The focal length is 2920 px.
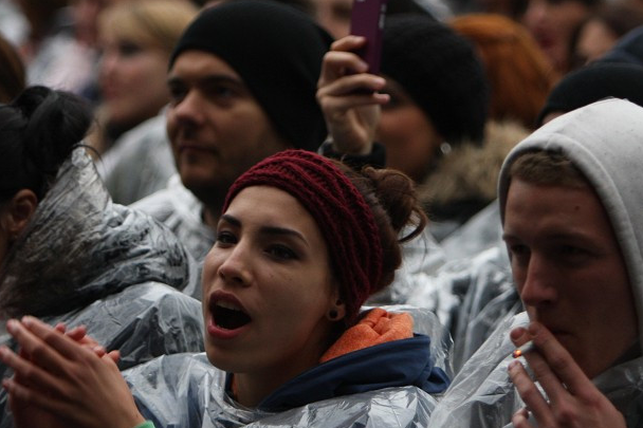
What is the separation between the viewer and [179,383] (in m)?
6.29

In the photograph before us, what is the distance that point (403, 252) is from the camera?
7255 millimetres

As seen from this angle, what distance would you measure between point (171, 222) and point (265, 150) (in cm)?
41

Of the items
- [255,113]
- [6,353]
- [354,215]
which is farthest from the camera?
[255,113]

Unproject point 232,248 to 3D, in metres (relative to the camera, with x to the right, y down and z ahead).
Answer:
(-0.18, 0.07, 5.95)

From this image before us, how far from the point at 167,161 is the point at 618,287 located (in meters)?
5.67

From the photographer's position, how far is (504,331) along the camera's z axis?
5.97 m

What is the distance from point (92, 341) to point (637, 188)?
1.03 metres

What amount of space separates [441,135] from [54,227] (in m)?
2.67

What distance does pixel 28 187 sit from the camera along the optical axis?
22.8 ft

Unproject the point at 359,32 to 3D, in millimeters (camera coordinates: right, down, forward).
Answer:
(97, -469, 7554)

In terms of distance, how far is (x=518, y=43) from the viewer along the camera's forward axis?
35.4ft

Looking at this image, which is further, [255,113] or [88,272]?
[255,113]

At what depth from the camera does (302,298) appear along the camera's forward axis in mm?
5859

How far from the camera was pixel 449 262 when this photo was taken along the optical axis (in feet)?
28.5

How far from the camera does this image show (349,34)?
764cm

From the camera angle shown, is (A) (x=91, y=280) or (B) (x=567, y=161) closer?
(B) (x=567, y=161)

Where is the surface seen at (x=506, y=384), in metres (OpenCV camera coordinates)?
(0.36, 0.33, 5.73)

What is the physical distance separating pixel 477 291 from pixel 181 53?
3.89 ft

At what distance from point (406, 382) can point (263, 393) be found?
30 cm

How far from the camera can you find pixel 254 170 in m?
6.09

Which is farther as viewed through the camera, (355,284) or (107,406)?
(355,284)

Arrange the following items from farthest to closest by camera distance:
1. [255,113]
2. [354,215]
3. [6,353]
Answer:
1. [255,113]
2. [354,215]
3. [6,353]
